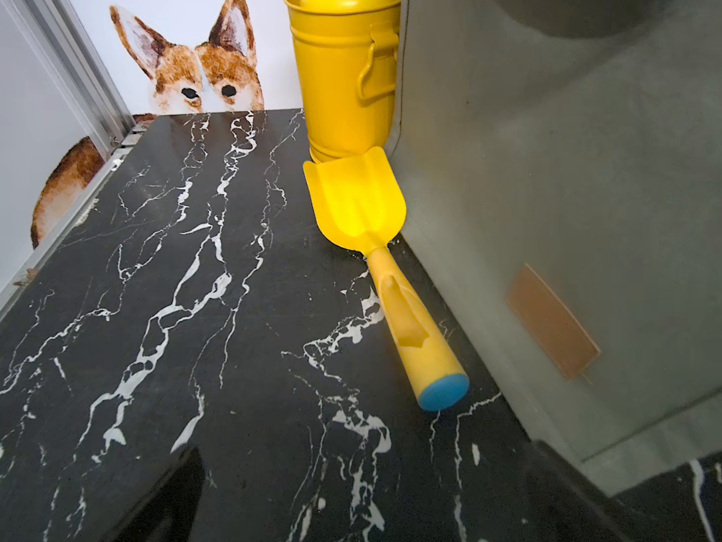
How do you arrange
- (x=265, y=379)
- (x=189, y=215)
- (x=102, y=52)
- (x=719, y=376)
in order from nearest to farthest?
1. (x=719, y=376)
2. (x=265, y=379)
3. (x=189, y=215)
4. (x=102, y=52)

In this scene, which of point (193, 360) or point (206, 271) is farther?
point (206, 271)

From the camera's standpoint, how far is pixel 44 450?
166 millimetres

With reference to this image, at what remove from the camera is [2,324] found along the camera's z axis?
0.216 m

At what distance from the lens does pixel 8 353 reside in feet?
0.663

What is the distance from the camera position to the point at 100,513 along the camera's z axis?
0.486ft

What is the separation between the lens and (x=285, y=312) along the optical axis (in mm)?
211

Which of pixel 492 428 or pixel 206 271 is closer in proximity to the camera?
pixel 492 428

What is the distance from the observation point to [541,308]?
0.517 ft

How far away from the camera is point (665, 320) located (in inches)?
4.23

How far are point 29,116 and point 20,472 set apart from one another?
31.8 cm

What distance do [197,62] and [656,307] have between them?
434 mm

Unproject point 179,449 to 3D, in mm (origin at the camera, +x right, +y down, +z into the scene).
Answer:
(-89, 82, 163)

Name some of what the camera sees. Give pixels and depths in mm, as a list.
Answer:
- grey felt bag (619, 189): 104 mm
- yellow bucket (342, 77): 238 mm
- yellow shovel (362, 209): 245 mm

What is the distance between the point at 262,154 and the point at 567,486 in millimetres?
331

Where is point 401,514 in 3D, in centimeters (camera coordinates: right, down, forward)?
(1.8, 9.9, 14.3)

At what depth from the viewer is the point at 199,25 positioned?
339 mm
